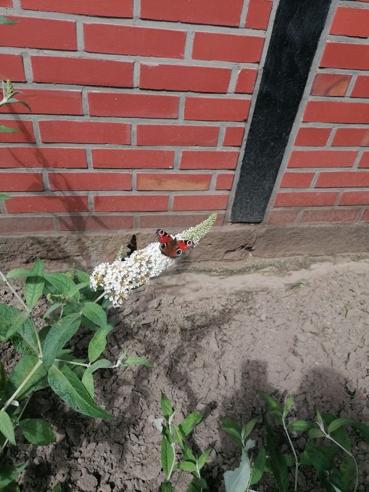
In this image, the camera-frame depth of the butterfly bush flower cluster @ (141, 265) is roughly 76 cm.
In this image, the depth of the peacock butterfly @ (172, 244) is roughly 76 cm.
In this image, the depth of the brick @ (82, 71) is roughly 91 cm.
